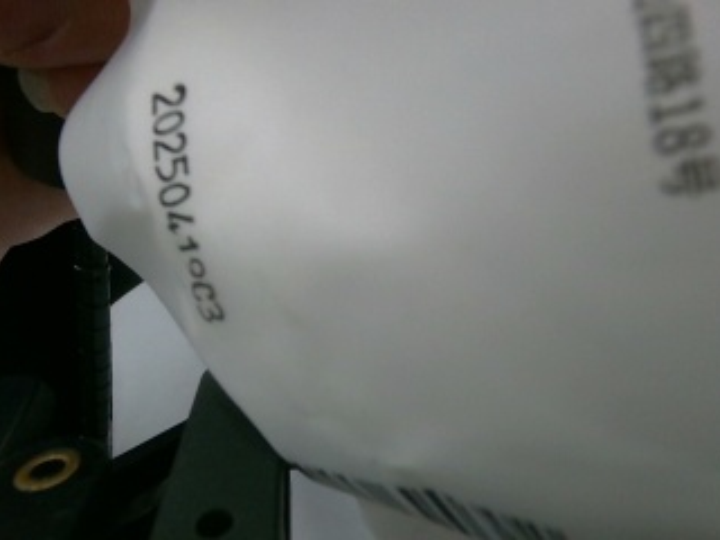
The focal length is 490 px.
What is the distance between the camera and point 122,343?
1.091 feet

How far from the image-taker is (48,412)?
277 mm

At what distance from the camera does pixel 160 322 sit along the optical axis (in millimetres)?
327

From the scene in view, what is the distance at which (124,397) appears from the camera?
28.6 cm

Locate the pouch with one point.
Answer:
(518,257)

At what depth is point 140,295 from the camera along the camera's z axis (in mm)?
370

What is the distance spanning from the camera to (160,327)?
0.322 m

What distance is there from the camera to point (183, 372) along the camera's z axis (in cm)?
27.6

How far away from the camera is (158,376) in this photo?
0.283 meters

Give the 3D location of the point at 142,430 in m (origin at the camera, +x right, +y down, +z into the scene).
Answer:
(-0.113, 0.084, 0.255)
